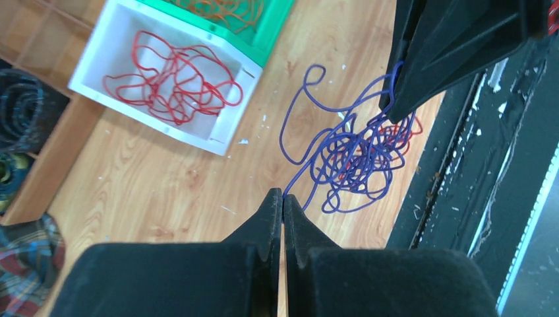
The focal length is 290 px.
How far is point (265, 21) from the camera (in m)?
0.340
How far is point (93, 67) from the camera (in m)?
0.321
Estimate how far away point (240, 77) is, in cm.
34.2
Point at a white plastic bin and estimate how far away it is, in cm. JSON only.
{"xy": [126, 18], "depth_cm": 33.4}
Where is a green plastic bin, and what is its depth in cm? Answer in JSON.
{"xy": [274, 16], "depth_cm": 34.6}
